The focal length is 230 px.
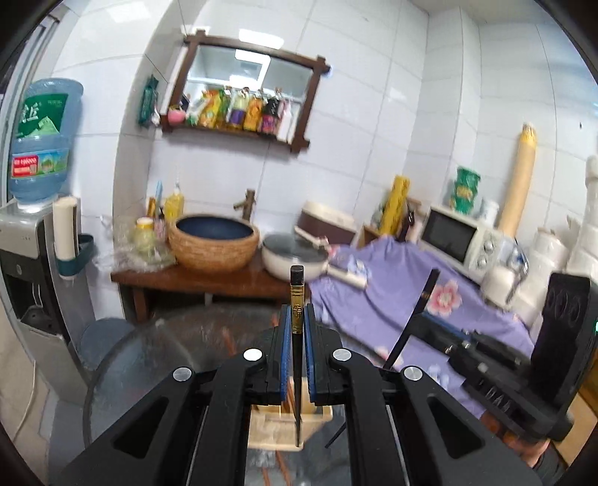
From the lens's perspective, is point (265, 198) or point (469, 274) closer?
point (469, 274)

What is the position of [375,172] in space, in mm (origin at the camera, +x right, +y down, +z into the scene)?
(474, -488, 1309)

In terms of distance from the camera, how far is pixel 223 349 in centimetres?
51.5

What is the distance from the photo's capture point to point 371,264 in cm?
107.7

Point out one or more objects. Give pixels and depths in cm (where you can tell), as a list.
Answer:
- purple floral cloth [392,295]: 92.0 cm
- black chopstick [297,299]: 11.9 cm
- white microwave [460,239]: 86.8 cm
- round glass table [150,355]
- pale wooden utensil box [269,430]: 26.5 cm
- water dispenser [37,232]

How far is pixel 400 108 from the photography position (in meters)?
1.17

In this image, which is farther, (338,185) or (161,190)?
(338,185)

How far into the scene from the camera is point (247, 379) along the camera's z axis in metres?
0.07

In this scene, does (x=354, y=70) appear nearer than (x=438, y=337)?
No

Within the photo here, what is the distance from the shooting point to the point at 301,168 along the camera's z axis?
1167 millimetres

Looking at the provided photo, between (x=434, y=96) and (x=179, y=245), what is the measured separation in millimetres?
1668

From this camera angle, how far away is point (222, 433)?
45 millimetres

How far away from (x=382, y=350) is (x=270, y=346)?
86.0 centimetres

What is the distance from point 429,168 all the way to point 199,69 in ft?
4.54

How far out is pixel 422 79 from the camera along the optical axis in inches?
43.58

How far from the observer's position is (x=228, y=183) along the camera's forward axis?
108.5cm

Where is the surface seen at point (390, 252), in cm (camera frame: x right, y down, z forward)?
(48.5, 0.8, 114.6)

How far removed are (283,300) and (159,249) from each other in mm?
531
